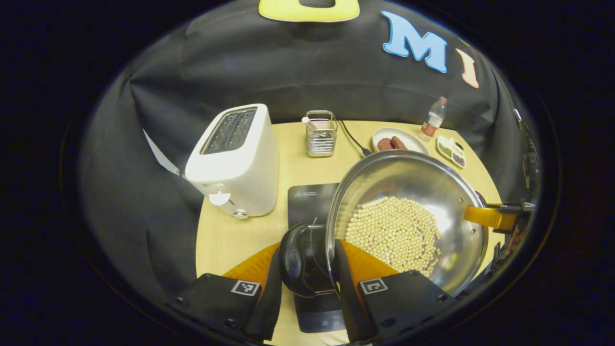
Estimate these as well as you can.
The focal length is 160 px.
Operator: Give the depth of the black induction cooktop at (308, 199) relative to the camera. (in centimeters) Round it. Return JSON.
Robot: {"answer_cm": 28}
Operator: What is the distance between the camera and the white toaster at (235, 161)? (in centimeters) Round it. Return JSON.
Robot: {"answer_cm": 19}
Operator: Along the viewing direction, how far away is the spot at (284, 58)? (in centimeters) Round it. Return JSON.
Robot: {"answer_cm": 31}
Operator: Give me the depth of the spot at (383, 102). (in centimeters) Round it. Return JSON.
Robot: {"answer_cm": 48}
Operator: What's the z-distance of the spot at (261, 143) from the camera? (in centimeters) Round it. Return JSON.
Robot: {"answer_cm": 23}
